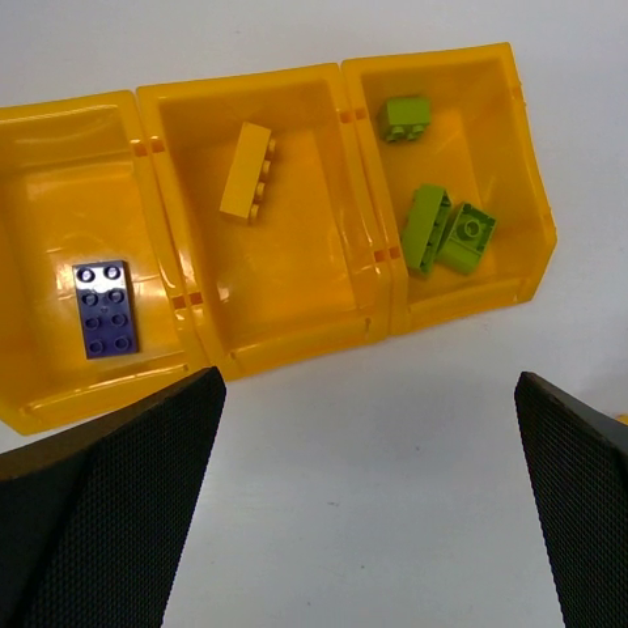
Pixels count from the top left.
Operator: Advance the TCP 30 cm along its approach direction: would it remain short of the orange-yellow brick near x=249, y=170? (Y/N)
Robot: N
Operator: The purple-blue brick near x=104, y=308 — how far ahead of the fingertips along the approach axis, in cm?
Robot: That'd be 13.6 cm.
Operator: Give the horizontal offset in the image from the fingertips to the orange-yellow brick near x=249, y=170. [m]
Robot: Something like 0.090 m to the left.
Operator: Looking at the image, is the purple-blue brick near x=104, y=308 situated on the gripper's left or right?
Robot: Looks like left.
